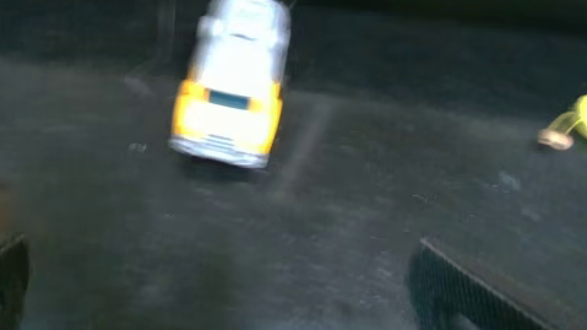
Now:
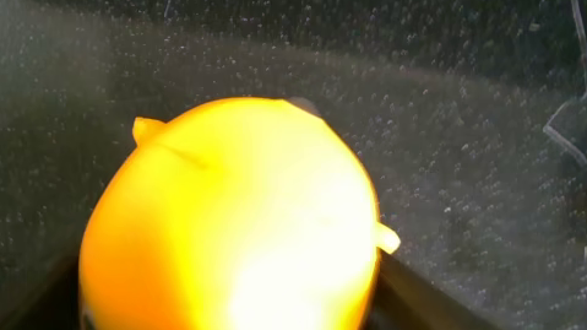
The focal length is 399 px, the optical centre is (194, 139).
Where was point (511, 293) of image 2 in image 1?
[78, 177]
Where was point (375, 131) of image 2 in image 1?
[18, 88]
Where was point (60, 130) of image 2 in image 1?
out of view
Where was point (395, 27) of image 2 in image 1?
[51, 29]
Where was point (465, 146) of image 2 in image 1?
[75, 94]
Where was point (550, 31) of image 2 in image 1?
[149, 29]
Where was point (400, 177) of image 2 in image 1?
[25, 114]
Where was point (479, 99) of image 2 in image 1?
[93, 68]
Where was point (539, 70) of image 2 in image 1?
[136, 50]
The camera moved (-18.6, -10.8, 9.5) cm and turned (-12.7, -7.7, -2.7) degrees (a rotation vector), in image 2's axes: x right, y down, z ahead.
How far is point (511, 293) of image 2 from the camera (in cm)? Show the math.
Same point in image 1: (78, 177)
Lens distortion: small
Without the rotation = (78, 177) rotated by (12.7, 7.7, 2.7) degrees = (135, 84)
Parallax in x = 135 − 511 = -376 px
Pixels from centre = 135 − 194 = -59 px
Depth = (focal length × move right − pixels from centre × move ahead) / parallax = (399 × (-18.6) − (-59) × 9.5) / (-376) = (-7421.4 − (-560.5)) / (-376) = -6860.9 / (-376) = 18.2 cm
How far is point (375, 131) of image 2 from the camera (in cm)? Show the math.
Same point in image 1: (18, 88)
Lens distortion: small
Without the rotation = (18, 88) rotated by (12.7, 7.7, 2.7) degrees = (76, -8)
Parallax in x = 76 − 375 = -299 px
Pixels from centre = 76 − 194 = -118 px
Depth = (focal length × move right − pixels from centre × move ahead) / parallax = (399 × (-18.6) − (-118) × 9.5) / (-299) = (-7421.4 − (-1121)) / (-299) = -6300.4 / (-299) = 21.1 cm
